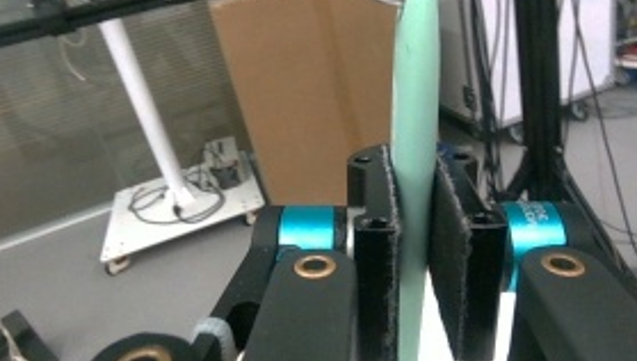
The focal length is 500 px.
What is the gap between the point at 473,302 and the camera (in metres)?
0.080

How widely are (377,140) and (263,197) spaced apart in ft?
1.849

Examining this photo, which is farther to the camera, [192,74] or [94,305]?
[192,74]

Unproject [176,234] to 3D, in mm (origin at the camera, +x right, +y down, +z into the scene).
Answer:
(-580, 221, 2110)

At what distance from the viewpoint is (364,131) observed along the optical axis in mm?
2021

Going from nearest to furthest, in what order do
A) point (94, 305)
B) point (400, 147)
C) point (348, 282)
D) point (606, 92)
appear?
point (348, 282) < point (400, 147) < point (94, 305) < point (606, 92)

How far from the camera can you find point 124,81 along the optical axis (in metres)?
2.026

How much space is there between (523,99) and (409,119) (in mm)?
1410

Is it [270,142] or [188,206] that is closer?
[270,142]

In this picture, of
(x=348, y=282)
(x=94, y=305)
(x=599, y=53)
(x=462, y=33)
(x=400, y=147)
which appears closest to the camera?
(x=348, y=282)

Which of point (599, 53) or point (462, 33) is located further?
point (599, 53)

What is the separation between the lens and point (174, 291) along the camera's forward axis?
186.3cm

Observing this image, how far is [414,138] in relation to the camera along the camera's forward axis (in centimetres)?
9.3

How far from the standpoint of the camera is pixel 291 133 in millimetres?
1964

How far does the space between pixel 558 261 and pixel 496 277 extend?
0.041ft

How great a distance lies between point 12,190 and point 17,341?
1.063 m

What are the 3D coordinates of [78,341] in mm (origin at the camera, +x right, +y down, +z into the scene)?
(-805, 543, 1747)

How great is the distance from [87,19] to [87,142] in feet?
5.251

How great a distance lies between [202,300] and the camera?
5.836ft

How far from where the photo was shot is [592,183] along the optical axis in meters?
1.861

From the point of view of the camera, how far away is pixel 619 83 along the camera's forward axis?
8.531ft

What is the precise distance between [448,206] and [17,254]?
9.035 ft

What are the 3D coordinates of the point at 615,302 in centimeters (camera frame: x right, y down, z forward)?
(3.6, 1.5, 5.8)
